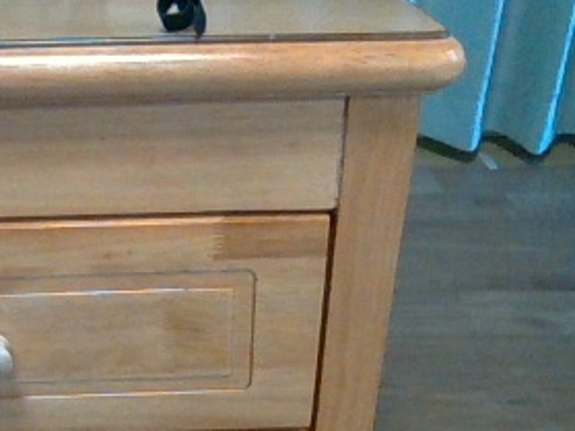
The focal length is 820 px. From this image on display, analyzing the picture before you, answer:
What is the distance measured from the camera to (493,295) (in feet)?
3.668

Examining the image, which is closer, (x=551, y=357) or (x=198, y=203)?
(x=198, y=203)

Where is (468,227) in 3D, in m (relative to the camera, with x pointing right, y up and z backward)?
(0.269, -0.021, -1.288)

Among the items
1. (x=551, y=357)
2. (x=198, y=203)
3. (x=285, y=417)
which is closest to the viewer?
(x=198, y=203)

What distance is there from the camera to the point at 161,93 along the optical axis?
0.381m

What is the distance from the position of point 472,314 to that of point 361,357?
625 mm

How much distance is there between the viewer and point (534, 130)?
150.4 cm

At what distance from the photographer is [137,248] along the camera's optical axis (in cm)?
42.2

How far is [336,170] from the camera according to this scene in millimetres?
423

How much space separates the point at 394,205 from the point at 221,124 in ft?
0.332

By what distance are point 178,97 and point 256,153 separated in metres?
0.050

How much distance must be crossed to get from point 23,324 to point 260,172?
0.503 feet

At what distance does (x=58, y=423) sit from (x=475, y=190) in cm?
104.3

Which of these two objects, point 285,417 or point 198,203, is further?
point 285,417

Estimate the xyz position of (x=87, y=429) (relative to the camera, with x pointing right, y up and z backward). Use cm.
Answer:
(-11.9, -12.8, -47.2)

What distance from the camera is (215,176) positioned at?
0.414m

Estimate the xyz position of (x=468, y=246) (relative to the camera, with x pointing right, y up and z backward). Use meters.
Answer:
(0.258, -0.047, -1.235)

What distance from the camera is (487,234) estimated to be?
1.271 metres

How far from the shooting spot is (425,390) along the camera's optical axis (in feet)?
3.052

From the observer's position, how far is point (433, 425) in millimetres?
878

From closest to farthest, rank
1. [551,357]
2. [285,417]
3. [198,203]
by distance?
[198,203] < [285,417] < [551,357]

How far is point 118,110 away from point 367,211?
13.8 centimetres
